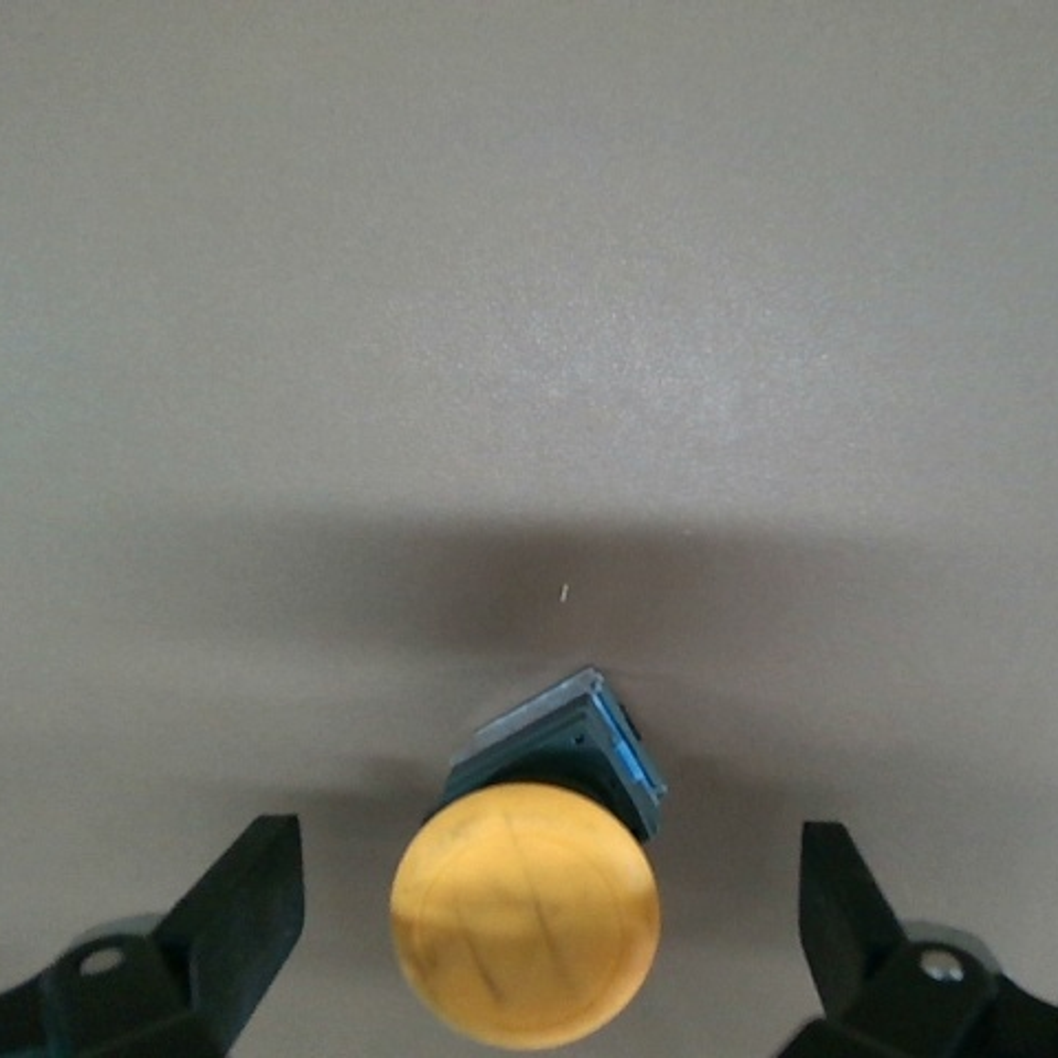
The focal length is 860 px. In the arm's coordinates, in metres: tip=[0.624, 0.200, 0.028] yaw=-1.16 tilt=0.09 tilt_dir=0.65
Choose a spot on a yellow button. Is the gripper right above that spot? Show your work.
Yellow button: pixel (527, 909)
Spot straight below the gripper: (559, 842)
Offset right in the image ≈ 0.000 m
Offset up in the image ≈ 0.009 m (measured parallel to the ground, though from here the point appears below the landing spot)
Image right, in the arm's axes = (cos(yaw), sin(yaw)) = (cos(-1.16), sin(-1.16)) = (0.399, -0.917)
Image up, in the arm's axes = (-sin(yaw), cos(yaw)) = (0.917, 0.399)
Move = offset right · image right + offset up · image up = 0.000 · (0.399, -0.917) + 0.009 · (0.917, 0.399) = (0.008, 0.004) m
Target = tip + move = (0.624, 0.200) + (0.008, 0.004) = (0.632, 0.204) m
Distance to move = √(0.008² + 0.004²) = 0.009 m
Lined up (within 0.02 m)? 0.009 < 0.02, so yes
